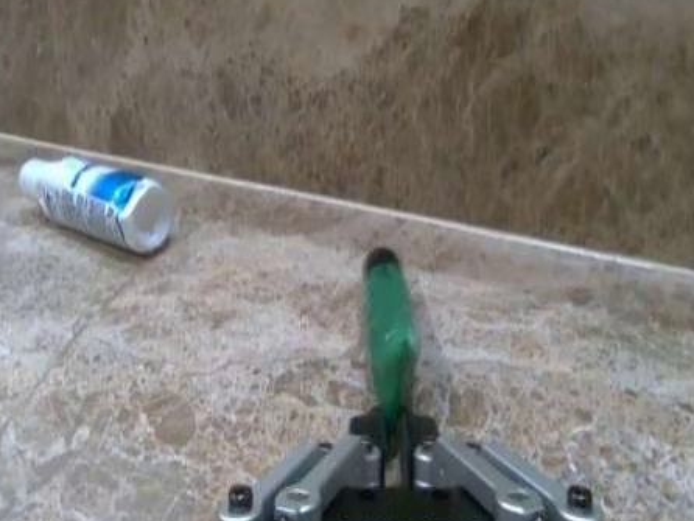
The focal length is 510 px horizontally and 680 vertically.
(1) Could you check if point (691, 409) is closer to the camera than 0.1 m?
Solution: No.
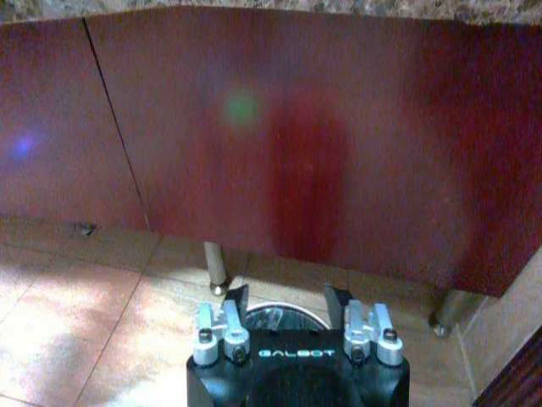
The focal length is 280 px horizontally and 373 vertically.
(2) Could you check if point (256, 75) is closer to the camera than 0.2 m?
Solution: No.
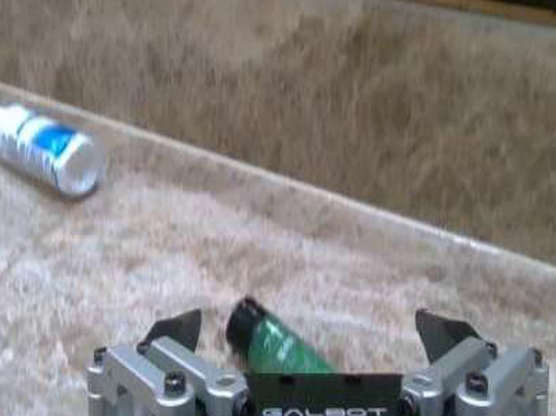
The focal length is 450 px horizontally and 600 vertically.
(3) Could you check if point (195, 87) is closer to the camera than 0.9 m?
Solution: Yes.
